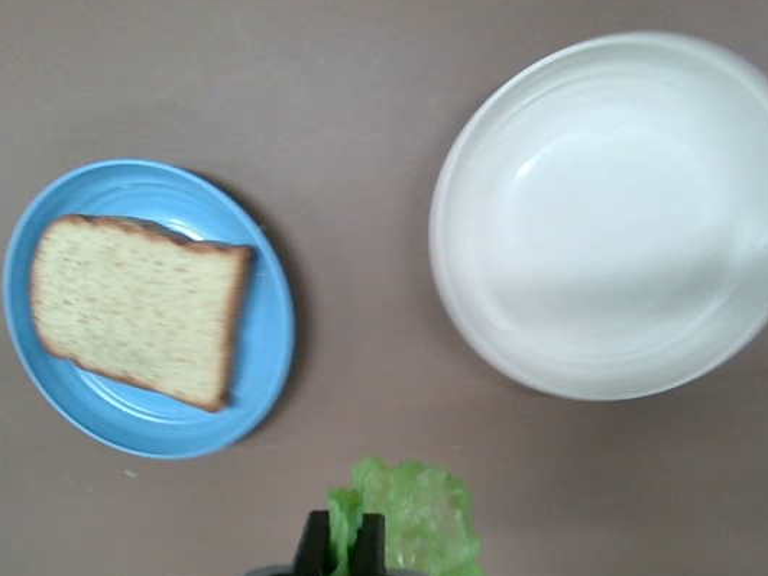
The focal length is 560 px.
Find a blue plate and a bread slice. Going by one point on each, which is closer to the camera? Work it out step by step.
Blue plate: at (132, 420), depth ≈ 40.0 cm
Bread slice: at (136, 301), depth ≈ 36.1 cm
Depths: 36.1 < 40.0
Closer to the camera: bread slice
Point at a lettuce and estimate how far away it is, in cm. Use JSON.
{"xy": [425, 504], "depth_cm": 18.4}
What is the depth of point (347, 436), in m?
0.393
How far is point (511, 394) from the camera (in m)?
0.368
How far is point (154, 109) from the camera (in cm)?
35.5
